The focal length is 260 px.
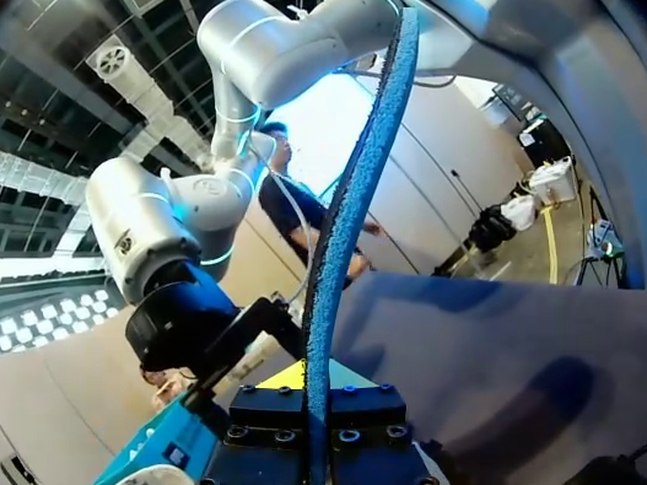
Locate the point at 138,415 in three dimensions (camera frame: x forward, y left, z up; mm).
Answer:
(1419, 1599, -1451)

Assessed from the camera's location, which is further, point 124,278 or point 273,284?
point 273,284

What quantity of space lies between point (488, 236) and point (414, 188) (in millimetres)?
765

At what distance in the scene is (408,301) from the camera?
0.479 meters

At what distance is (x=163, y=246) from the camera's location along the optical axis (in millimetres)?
198

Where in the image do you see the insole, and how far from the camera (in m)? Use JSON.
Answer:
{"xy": [350, 225], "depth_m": 0.065}

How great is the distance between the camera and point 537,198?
1607 mm

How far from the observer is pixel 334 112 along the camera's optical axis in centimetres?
163.1

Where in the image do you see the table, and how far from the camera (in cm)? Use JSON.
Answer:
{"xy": [516, 353], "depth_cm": 18.2}

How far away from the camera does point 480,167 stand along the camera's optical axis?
2094mm

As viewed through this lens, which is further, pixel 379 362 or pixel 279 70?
pixel 379 362

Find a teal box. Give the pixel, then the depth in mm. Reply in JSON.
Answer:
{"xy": [176, 437], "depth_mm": 374}

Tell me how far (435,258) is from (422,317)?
196.9 centimetres

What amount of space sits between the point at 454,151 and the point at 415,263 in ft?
3.681

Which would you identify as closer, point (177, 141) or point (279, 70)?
point (279, 70)

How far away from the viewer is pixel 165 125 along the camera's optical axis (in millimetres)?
4035

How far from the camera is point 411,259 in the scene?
217.9 centimetres

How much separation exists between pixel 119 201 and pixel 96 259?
7.189 m

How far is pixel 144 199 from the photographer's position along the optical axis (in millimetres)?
218

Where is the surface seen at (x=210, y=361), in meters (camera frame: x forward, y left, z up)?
(0.180, 0.092, -0.095)
